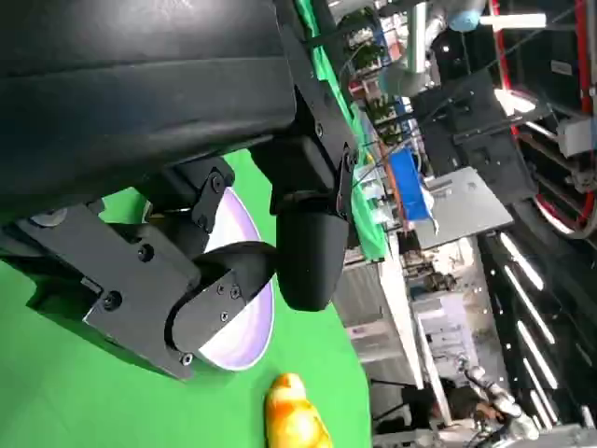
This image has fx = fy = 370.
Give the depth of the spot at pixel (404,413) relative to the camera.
~2.47 m
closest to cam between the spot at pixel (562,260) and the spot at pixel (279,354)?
the spot at pixel (279,354)
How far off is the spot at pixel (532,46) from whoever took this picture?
~4.16 m
